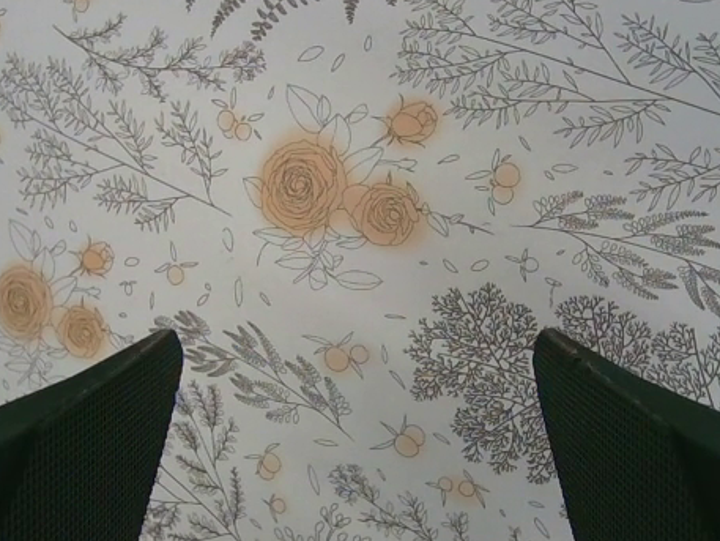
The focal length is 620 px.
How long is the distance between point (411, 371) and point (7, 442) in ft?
0.641

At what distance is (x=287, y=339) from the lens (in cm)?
28.0

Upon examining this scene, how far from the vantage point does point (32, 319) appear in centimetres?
32.5

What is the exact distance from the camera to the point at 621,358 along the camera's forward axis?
0.777ft

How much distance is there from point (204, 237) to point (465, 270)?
12.3cm

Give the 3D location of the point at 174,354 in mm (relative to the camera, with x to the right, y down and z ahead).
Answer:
(-43, 19, 144)

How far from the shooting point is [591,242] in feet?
0.779

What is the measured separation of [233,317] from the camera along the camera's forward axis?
0.288 metres

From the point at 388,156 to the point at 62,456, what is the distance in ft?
0.635

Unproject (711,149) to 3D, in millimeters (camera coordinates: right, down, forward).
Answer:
(128, -44, 223)

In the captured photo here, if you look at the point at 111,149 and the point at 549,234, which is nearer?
the point at 549,234

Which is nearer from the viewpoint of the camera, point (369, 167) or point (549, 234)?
point (549, 234)

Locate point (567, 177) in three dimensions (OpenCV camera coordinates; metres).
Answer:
(0.080, -0.036, 0.239)

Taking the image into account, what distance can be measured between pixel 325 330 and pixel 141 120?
0.445ft

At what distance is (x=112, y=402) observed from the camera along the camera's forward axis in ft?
0.355

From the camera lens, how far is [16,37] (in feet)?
1.041

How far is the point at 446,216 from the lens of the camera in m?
0.254

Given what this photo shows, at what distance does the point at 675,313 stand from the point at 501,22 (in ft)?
0.426

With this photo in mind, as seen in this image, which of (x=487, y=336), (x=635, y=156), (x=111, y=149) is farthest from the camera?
(x=111, y=149)

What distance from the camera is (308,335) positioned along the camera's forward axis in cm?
27.7

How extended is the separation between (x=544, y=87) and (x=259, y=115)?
0.404ft

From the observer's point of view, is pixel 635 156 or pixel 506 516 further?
pixel 506 516

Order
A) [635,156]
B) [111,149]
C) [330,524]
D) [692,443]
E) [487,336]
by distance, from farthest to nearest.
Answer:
1. [111,149]
2. [330,524]
3. [487,336]
4. [635,156]
5. [692,443]
